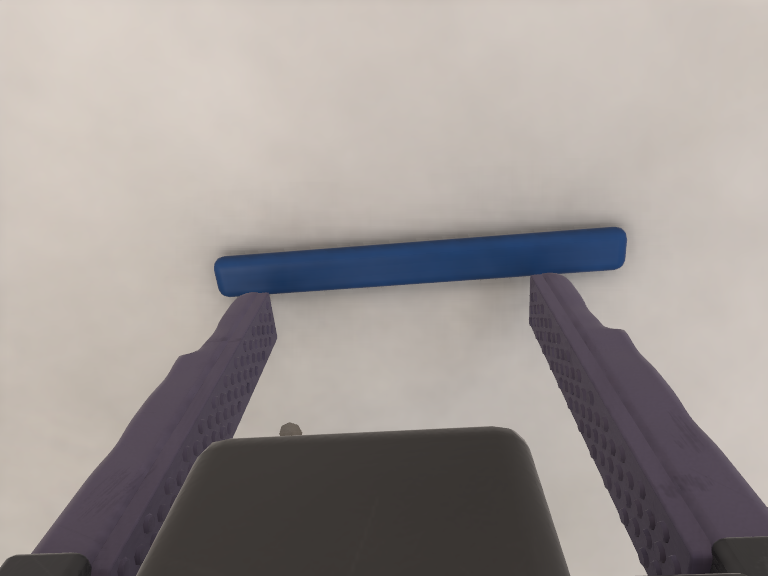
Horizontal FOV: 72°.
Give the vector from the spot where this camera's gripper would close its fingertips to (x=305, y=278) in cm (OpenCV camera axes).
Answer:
(-3.2, -0.9, 1.2)

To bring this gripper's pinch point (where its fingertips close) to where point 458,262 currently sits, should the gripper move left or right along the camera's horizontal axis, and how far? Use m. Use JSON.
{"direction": "right", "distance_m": 0.020}

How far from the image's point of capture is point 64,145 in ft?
0.570

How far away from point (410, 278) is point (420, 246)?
0.45 inches

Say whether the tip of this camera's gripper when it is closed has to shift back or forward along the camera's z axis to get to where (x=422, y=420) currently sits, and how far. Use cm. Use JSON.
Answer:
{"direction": "forward", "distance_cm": 4.4}

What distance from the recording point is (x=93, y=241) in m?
0.187

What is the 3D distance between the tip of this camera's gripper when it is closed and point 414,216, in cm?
3.2

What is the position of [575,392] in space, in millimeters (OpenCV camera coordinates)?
(43, 23, 119)

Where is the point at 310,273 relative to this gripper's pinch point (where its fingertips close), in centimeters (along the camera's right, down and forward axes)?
(-3.0, -1.1, 1.2)

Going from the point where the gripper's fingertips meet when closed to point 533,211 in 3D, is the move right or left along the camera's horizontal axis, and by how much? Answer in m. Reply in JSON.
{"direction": "right", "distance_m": 0.045}

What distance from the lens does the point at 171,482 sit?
0.095 m

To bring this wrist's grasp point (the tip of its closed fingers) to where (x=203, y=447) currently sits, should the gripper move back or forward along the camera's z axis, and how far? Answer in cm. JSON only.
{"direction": "back", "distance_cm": 5.7}

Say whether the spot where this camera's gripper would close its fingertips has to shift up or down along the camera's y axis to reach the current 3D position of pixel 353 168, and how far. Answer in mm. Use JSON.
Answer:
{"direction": "up", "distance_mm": 45}

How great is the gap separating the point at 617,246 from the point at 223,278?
0.432 ft

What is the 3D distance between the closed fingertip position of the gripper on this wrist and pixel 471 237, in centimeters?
3.5

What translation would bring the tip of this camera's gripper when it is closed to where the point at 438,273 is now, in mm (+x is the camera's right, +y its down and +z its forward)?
(13, -11, 10)

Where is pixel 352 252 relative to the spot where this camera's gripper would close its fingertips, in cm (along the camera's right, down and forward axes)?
(-1.6, -1.8, 0.9)

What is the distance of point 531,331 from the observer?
195 millimetres

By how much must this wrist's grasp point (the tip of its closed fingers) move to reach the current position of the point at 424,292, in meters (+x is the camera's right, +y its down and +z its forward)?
(0.010, -0.004, 0.022)
